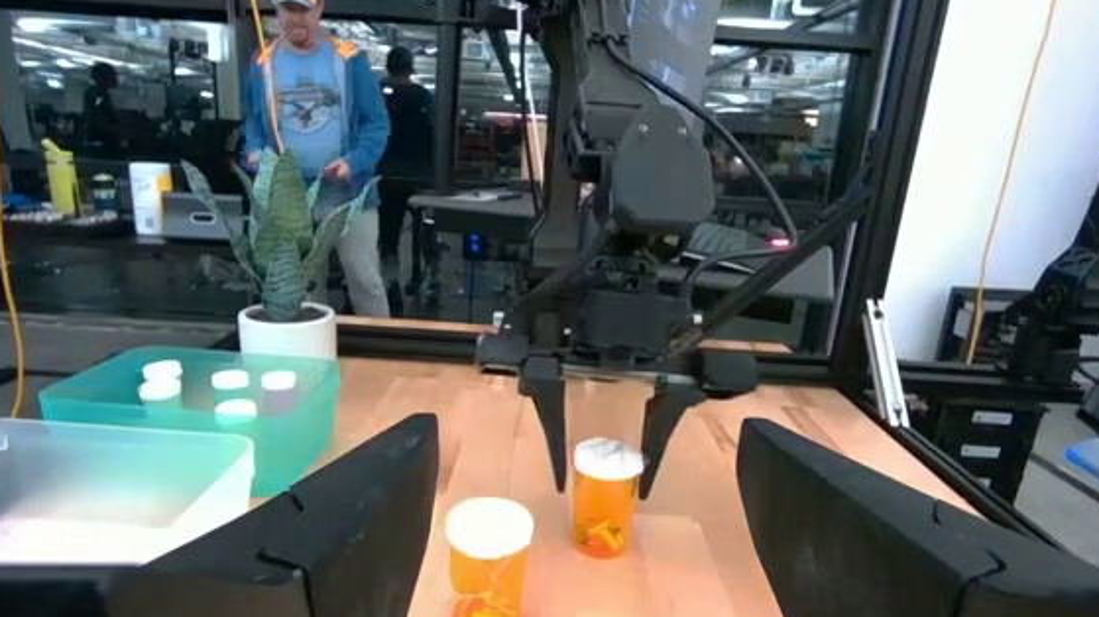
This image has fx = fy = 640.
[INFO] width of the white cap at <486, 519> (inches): 2
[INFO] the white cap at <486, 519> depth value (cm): 35
